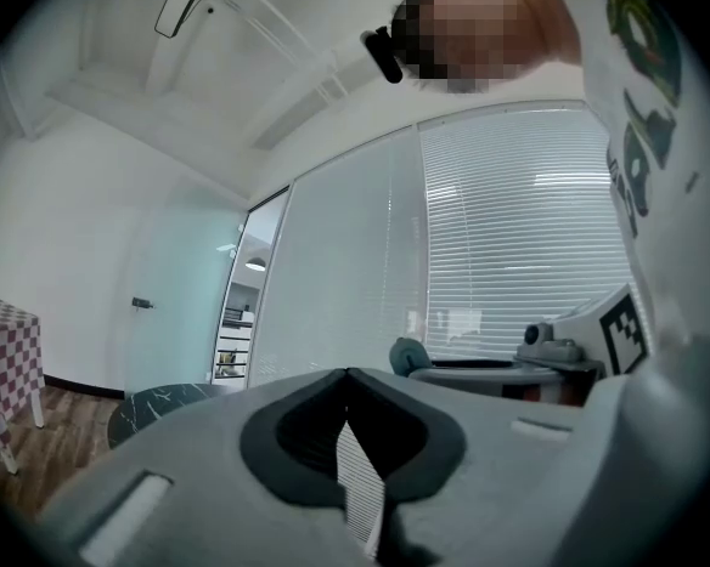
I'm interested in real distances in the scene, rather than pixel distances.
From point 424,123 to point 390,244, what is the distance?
2.861 ft

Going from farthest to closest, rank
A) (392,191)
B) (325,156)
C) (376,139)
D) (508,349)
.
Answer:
(325,156) → (376,139) → (392,191) → (508,349)

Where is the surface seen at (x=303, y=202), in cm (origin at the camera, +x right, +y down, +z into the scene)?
(-39.8, -63.6, 132.2)

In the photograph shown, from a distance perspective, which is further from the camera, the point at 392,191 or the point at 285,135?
the point at 285,135

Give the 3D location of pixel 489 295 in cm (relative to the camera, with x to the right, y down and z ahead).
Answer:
(46.1, 4.2, 55.3)

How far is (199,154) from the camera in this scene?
1446 mm

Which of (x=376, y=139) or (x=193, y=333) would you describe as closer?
(x=376, y=139)

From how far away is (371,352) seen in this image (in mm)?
732

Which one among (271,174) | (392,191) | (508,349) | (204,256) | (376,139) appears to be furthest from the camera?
(271,174)

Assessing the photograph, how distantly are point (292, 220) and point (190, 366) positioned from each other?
184.8 centimetres

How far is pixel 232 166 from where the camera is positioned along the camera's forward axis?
182.6 centimetres

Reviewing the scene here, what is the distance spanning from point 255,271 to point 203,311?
242.8 centimetres

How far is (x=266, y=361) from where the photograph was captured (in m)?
1.07

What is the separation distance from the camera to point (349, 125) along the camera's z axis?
1.34m

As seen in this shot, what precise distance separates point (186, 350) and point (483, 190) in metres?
2.63

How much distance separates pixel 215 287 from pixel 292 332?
4.580ft

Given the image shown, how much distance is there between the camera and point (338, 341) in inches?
32.73

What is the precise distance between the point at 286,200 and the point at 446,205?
1.30 m

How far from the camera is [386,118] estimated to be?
1.10 meters

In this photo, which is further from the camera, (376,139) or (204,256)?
(204,256)

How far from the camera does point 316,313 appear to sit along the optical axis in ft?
3.10

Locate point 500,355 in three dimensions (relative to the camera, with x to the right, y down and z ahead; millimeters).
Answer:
(470, 231, 485)

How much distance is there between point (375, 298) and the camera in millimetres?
790
